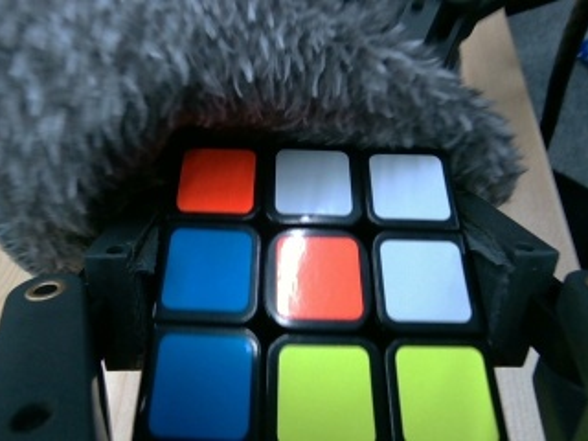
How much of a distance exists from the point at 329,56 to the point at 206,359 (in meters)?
0.06

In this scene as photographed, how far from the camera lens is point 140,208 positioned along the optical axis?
0.08m

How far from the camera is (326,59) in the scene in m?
0.08

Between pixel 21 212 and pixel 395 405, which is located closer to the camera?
pixel 395 405

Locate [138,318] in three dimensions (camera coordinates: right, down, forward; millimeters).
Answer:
(-28, 18, 71)

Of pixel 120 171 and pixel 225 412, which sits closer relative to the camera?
pixel 225 412

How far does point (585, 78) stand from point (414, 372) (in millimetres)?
1507

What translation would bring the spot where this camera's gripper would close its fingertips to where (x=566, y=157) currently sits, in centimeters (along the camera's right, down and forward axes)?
(71.3, -17.3, 96.5)

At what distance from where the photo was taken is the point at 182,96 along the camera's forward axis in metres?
0.08

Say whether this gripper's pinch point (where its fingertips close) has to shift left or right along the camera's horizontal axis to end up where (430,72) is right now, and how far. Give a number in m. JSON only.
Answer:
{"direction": "right", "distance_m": 0.025}

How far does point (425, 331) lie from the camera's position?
70 millimetres

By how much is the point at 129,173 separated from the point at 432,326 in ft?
0.21

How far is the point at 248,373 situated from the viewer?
66 mm

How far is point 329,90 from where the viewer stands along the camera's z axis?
0.09m

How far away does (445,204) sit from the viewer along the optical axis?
0.269 feet

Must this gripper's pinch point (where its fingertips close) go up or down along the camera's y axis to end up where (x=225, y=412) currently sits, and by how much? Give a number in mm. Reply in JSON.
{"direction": "down", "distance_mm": 24}

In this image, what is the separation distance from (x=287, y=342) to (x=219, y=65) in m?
0.06

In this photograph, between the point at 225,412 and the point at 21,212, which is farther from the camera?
the point at 21,212

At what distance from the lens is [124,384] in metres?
0.20

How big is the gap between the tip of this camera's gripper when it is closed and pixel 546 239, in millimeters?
157

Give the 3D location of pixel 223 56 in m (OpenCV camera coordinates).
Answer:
(-0.014, -0.033, 0.078)

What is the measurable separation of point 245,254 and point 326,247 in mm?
15

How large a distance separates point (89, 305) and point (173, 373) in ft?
0.06

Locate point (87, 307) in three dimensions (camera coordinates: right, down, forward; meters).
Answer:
(-0.034, 0.014, 0.063)

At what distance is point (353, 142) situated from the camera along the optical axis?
86 mm
